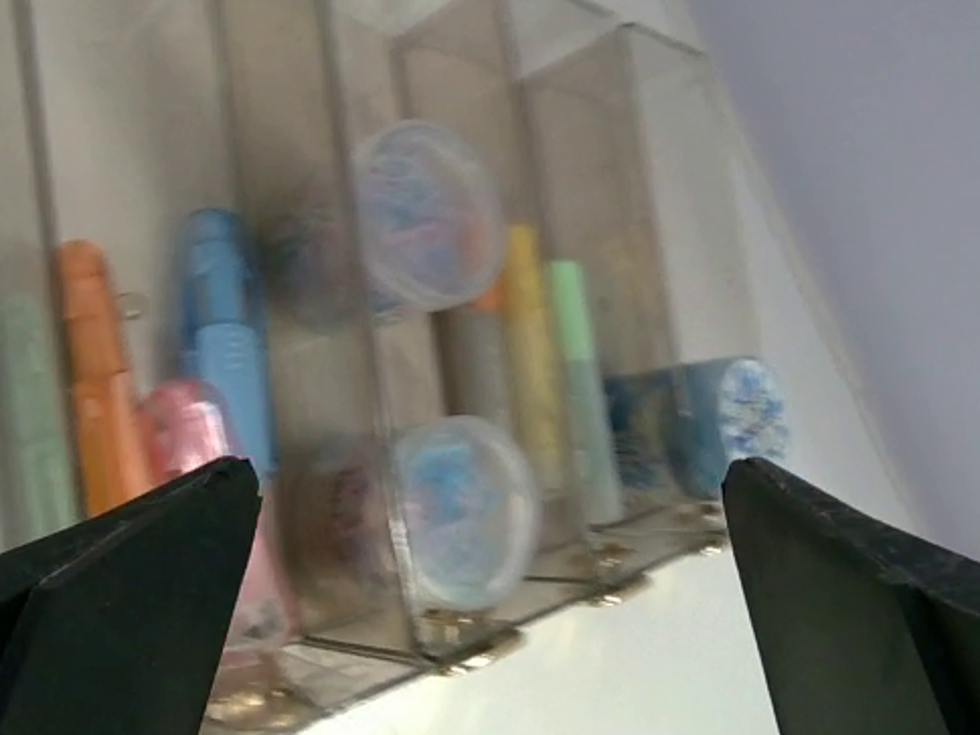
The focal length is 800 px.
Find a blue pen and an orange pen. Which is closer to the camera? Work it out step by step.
Blue pen: pixel (223, 345), depth ≈ 22.8 cm
Orange pen: pixel (106, 424), depth ≈ 20.2 cm
Depths: 20.2 < 22.8
Answer: orange pen
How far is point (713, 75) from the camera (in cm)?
55.1
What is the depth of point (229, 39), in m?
0.26
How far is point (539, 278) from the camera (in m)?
0.34
